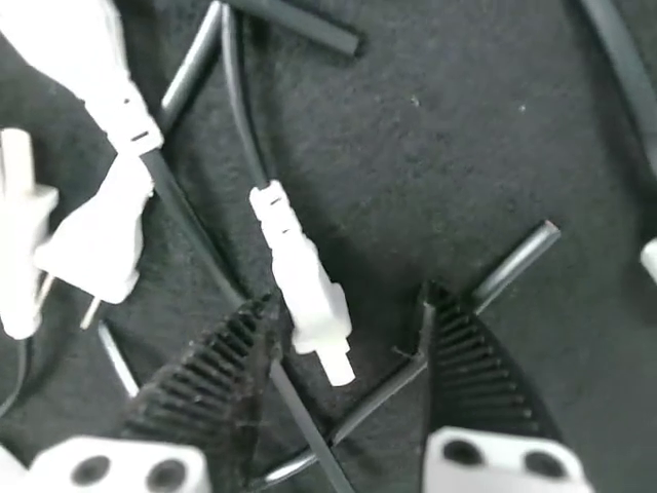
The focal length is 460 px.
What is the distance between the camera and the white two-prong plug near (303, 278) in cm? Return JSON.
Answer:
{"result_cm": 11.3}
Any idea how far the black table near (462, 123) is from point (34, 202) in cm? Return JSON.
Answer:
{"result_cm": 10.1}
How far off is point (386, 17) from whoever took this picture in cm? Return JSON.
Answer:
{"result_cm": 9.6}
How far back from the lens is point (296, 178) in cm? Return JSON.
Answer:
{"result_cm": 11.3}
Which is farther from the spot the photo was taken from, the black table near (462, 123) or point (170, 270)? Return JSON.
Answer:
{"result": "point (170, 270)"}
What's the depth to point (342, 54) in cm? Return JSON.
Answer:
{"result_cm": 10.0}
